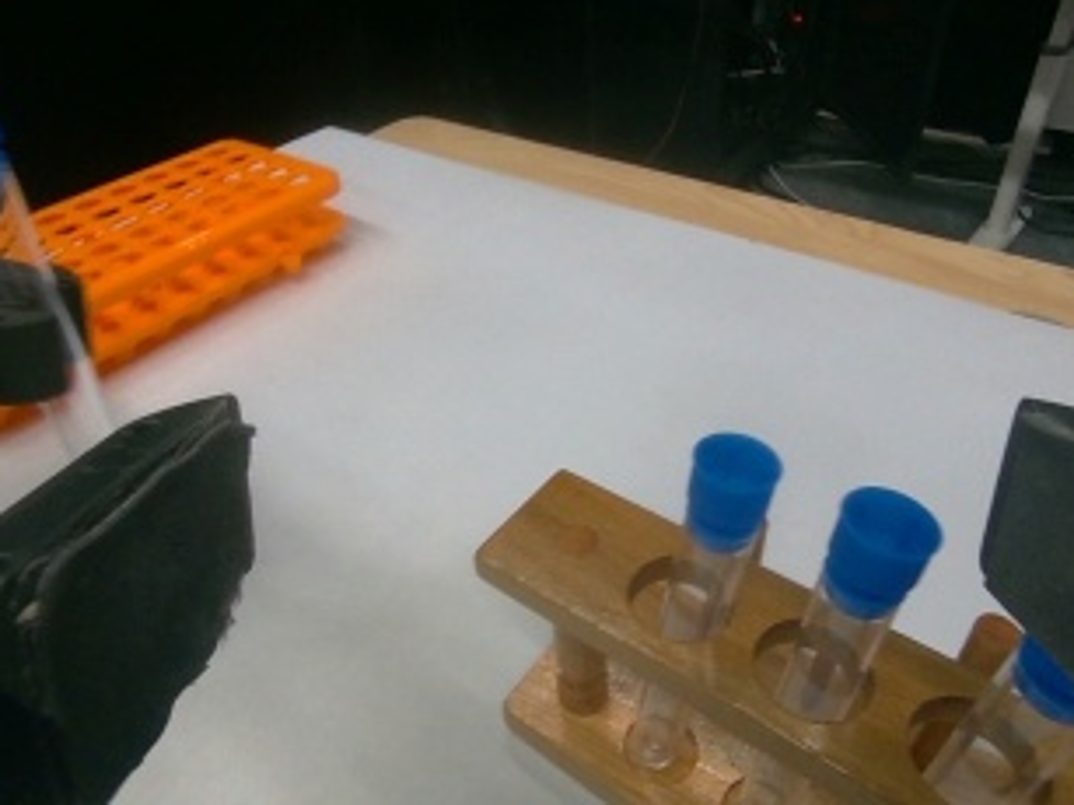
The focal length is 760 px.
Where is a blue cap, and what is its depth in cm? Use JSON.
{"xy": [886, 533], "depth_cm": 12.6}
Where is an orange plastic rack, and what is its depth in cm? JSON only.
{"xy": [190, 232], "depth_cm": 41.0}
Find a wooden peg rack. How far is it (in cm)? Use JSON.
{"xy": [578, 558], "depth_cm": 17.3}
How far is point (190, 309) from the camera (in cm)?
40.8
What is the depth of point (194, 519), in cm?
7.4
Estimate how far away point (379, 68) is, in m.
1.505
